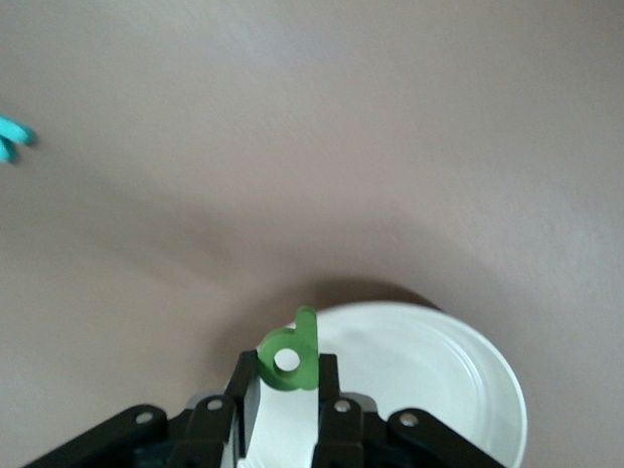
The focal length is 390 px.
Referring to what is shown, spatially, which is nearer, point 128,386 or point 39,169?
point 39,169

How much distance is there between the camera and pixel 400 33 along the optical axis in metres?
0.209

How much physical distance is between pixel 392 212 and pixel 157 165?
13.9 centimetres

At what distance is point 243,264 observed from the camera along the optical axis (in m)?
0.238

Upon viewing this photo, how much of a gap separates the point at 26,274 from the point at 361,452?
236mm

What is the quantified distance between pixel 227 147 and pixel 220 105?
2.3cm

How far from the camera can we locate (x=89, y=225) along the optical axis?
0.230 metres

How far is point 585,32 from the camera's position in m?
0.211

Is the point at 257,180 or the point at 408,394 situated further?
the point at 408,394

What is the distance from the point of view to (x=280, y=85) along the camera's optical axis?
21.4cm

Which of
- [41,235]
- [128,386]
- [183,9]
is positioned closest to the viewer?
[183,9]

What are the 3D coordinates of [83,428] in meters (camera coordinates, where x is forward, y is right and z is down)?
(0.262, -0.155, 0.132)

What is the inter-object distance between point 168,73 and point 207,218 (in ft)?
0.269

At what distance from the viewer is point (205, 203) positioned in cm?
22.8

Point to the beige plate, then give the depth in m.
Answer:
(436, 375), 0.253 m

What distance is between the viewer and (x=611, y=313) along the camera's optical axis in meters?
0.252

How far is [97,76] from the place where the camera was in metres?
0.210

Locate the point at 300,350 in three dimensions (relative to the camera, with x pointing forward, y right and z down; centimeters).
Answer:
(15.5, -0.5, 4.6)
